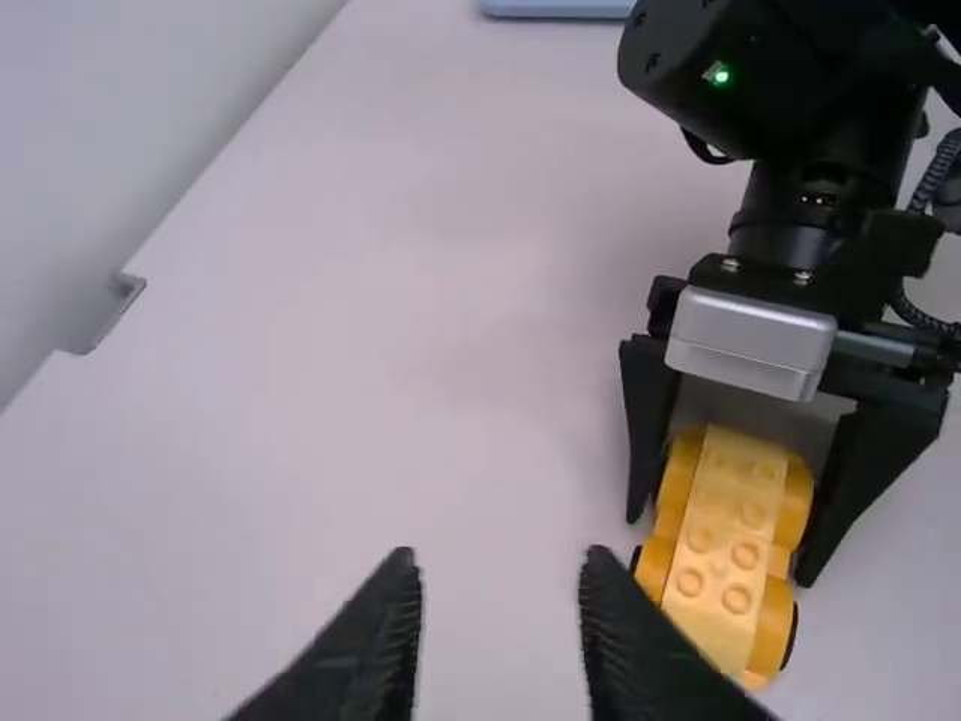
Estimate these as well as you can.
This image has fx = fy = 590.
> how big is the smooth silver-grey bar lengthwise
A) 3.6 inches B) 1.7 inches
B)
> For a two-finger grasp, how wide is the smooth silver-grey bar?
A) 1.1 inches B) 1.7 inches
A)
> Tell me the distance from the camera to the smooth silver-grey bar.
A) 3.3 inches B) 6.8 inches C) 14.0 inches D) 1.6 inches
B)
